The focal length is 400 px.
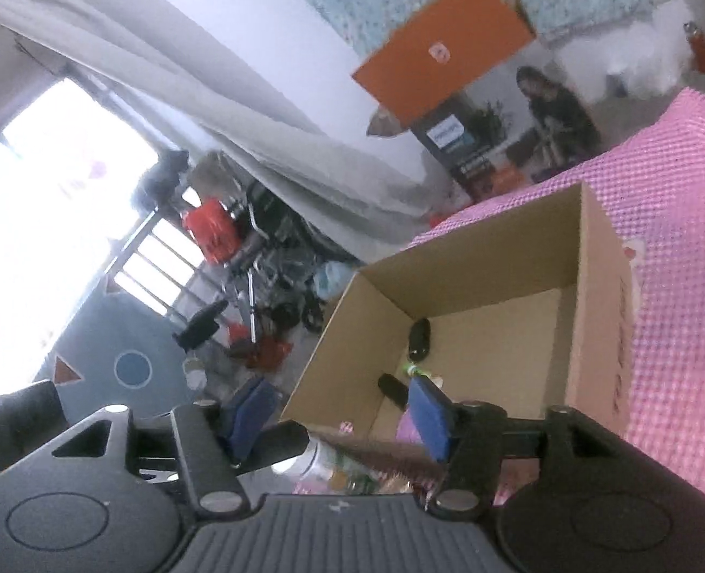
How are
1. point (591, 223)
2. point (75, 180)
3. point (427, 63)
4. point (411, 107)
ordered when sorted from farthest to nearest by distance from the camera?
point (75, 180), point (411, 107), point (427, 63), point (591, 223)

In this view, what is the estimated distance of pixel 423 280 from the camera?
1.514 ft

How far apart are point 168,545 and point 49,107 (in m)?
3.116

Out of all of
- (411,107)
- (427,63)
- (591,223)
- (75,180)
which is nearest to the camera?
(591,223)

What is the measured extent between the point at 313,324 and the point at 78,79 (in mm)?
2481

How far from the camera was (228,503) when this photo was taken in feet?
0.179

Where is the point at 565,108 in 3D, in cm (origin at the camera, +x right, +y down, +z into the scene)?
(52.6, -43.6, 82.3)

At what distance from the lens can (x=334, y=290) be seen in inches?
68.61

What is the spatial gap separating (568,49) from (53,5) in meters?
1.948

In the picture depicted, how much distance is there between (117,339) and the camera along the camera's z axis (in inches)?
74.90

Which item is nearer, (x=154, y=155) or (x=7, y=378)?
(x=7, y=378)

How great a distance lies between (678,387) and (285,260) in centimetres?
170.2

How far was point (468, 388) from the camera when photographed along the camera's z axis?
0.390m

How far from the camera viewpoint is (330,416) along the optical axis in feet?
1.426

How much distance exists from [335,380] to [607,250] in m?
0.313

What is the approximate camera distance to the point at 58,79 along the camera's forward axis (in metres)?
2.064

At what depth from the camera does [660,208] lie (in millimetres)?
315

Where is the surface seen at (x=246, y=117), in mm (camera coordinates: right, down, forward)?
(-341, -549, 1201)

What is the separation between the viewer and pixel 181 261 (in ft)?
7.482

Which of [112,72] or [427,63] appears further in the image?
[112,72]

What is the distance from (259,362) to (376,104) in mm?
1357

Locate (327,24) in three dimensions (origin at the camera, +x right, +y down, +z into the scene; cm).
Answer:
(-9.8, -112.3, 147.0)

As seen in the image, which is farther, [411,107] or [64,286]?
[64,286]
